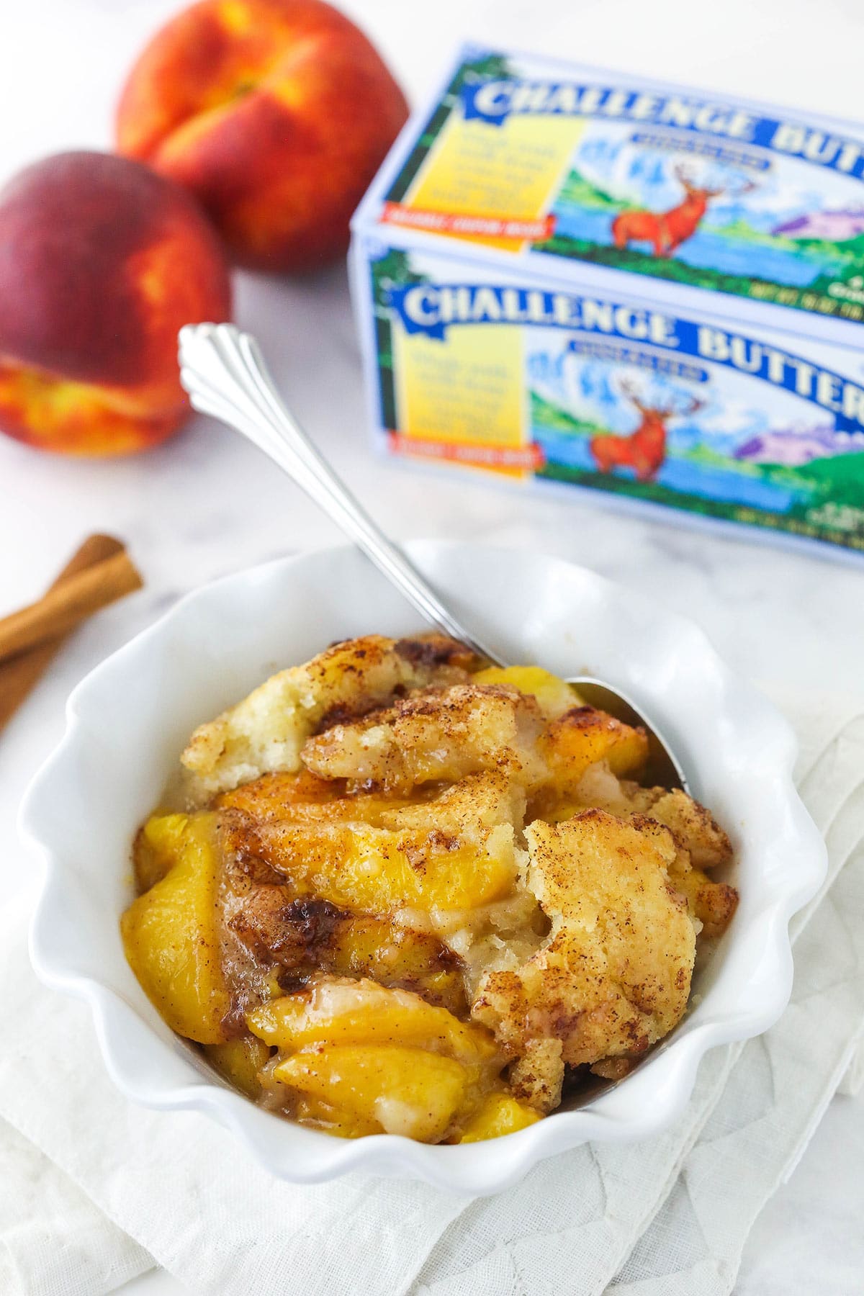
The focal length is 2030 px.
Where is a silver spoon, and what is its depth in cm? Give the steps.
Location: (280, 437)
Opposite edges: (179, 340), (684, 787)
Size in pixels = √((684 − 179)² + (787 − 340)²) = 674 px
True size ≈ 14.3 cm
Distance = focal length × true size ÷ size in pixels = 2030 × 14.3 ÷ 674 = 43.1 cm
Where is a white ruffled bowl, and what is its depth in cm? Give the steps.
Location: (520, 626)
Opposite edges: (21, 821), (811, 821)
Size in pixels = 811 − 21 = 790 px
True size ≈ 14.6 cm
Distance = focal length × true size ÷ size in pixels = 2030 × 14.6 ÷ 790 = 37.5 cm
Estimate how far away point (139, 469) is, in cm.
50.7
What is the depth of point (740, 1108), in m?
0.372
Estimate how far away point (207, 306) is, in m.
0.492
